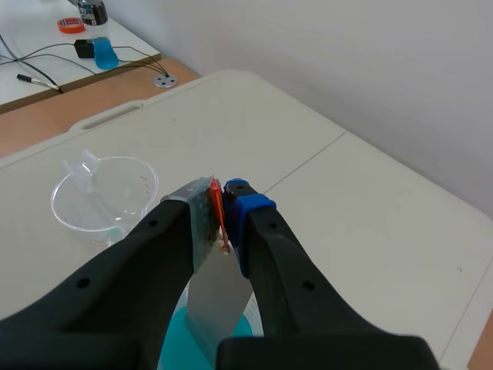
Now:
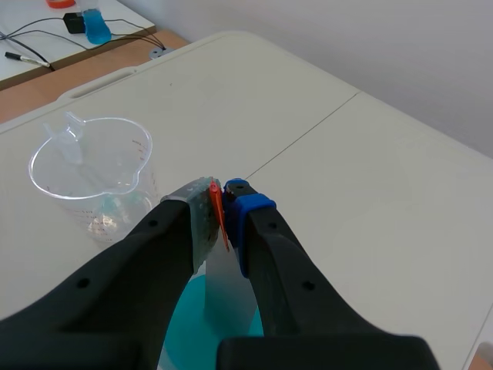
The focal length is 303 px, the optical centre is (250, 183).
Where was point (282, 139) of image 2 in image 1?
[274, 174]
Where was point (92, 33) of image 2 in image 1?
[101, 59]
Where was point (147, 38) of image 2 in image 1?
[152, 65]
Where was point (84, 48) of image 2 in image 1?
[92, 73]
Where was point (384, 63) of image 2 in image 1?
[371, 103]
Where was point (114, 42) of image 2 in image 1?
[121, 69]
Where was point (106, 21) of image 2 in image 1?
[114, 48]
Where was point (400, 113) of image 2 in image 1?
[383, 153]
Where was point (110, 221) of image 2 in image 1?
hidden
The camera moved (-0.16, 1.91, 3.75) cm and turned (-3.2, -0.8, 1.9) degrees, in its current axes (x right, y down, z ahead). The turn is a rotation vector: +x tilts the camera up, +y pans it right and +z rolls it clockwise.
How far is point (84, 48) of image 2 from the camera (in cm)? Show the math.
In image 1: (92, 73)
Lens distortion: small
Corrected for the turn = (92, 73) rotated by (3.2, 0.8, -1.9) degrees = (90, 60)
Disparity in y = 60 - 48 = 12 px
Pixels from centre = 60 - 183 = -123 px
Depth = (focal length · move down - pixels from centre · move ahead) / disparity = (303 · 1.91 - (-123) · 3.75) / 12 = (578.73 - (-461.25)) / 12 = 1039.98 / 12 = 86.7 cm
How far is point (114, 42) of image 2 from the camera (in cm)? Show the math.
In image 1: (121, 69)
Lens distortion: small
Corrected for the turn = (121, 69) rotated by (3.2, 0.8, -1.9) degrees = (119, 54)
Disparity in y = 54 - 42 = 12 px
Pixels from centre = 54 - 183 = -129 px
Depth = (focal length · move down - pixels from centre · move ahead) / disparity = (303 · 1.91 - (-129) · 3.75) / 12 = (578.73 - (-483.75)) / 12 = 1062.48 / 12 = 88.5 cm
